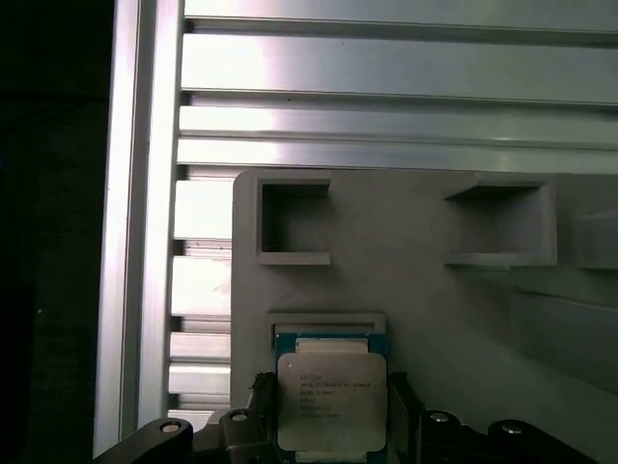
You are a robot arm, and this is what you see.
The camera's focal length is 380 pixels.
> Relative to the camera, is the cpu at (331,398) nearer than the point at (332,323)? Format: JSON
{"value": true}
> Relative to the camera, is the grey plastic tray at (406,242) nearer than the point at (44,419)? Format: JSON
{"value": true}
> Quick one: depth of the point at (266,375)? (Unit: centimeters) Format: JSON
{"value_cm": 15.3}
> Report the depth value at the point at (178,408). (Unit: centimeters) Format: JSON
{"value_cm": 19.8}
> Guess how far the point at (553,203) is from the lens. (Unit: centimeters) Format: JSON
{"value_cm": 15.7}
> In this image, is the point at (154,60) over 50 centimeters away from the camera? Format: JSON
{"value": false}
